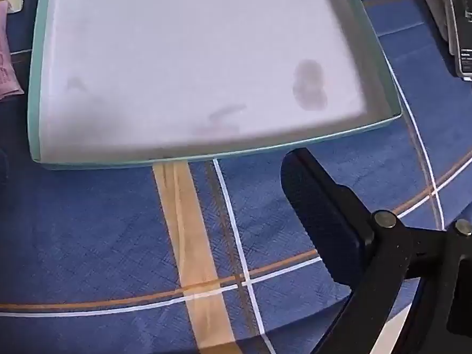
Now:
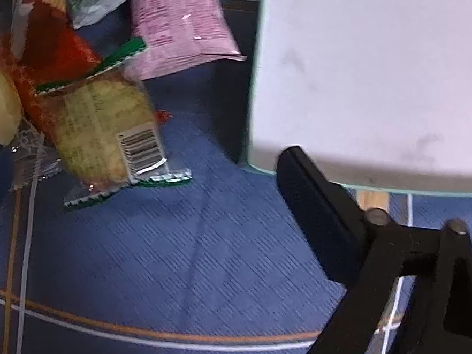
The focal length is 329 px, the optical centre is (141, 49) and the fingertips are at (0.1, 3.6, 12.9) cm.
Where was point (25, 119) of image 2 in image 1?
out of view
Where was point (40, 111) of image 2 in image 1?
out of view
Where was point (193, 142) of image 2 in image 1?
[13, 158]
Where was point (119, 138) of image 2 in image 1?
out of view
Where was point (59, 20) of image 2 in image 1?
out of view
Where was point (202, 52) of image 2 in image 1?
out of view
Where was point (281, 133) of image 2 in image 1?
[71, 139]
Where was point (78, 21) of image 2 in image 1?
out of view
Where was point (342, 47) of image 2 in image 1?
[120, 62]
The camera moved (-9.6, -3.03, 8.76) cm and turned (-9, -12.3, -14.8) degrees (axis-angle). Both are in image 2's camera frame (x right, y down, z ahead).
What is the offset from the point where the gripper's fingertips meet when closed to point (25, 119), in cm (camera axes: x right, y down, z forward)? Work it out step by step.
In image 1: out of view, so can't triangulate
Estimated depth ≈ 17.1 cm
Right of the camera ≈ -6.4 cm
Down from the camera ≈ 3.8 cm
Offset = (right, down, depth) - fingertips = (-6.4, 3.8, 17.1) - (0.1, 3.6, 12.9) = (-6.5, 0.2, 4.2) cm
Between the fingers? no
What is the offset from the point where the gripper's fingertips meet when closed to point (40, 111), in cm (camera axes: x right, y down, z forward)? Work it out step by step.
In image 1: out of view, so can't triangulate
Estimated depth ≈ 16.2 cm
Right of the camera ≈ -5.2 cm
Down from the camera ≈ 3.2 cm
Offset = (right, down, depth) - fingertips = (-5.2, 3.2, 16.2) - (0.1, 3.6, 12.9) = (-5.3, -0.4, 3.3) cm
Between the fingers? no
